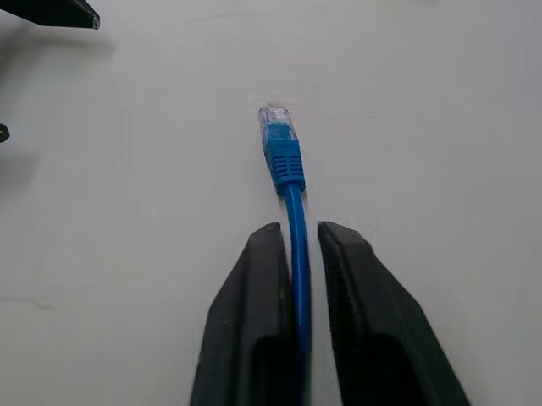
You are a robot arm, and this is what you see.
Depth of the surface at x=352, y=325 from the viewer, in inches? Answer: 2.5 in
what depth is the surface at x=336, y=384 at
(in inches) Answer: 3.2 in
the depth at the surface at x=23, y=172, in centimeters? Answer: 11.7 cm
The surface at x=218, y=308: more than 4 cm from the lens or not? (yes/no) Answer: yes
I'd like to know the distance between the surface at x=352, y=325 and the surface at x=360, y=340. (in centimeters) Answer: 0.3 cm
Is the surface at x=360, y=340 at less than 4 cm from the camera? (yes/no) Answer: no
